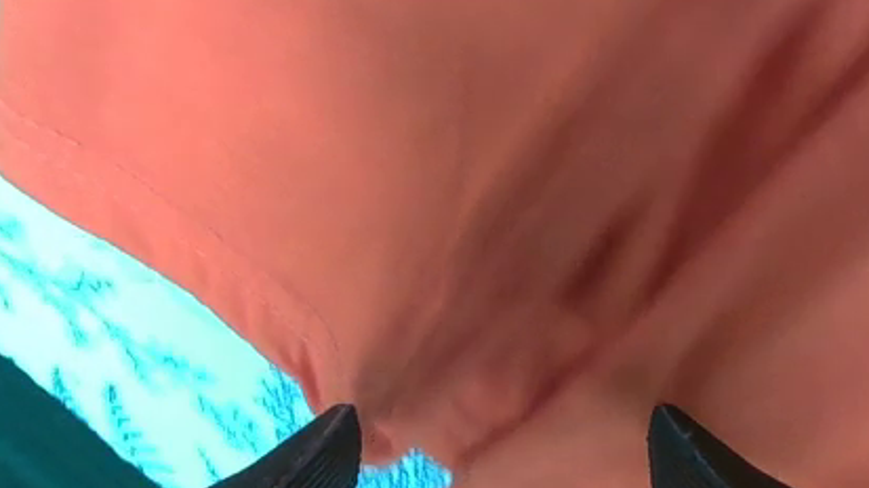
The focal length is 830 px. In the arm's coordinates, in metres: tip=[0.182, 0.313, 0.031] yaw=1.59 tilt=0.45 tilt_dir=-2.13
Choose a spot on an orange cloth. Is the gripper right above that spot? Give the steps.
Orange cloth: at (558, 116)
Going straight down, the gripper lands at: (523, 385)
Offset right in the picture ≈ 0.005 m
Offset up in the picture ≈ 0.054 m
Picture right, in the arm's axes = (cos(yaw), sin(yaw)) = (cos(1.59), sin(1.59)) = (-0.019, 1.000)
Picture up, in the arm's axes = (-sin(yaw), cos(yaw)) = (-1.000, -0.019)
Move = offset right × picture right + offset up × picture up = 0.005 × (-0.019, 1.000) + 0.054 × (-1.000, -0.019) = (-0.054, 0.004) m
New position = tip + move = (0.182, 0.313) + (-0.054, 0.004) = (0.128, 0.317) m
Distance to move = √((-0.054)² + 0.004²) = 0.054 m
Lined up (within 0.02 m)? 0.054 ≥ 0.02, so no
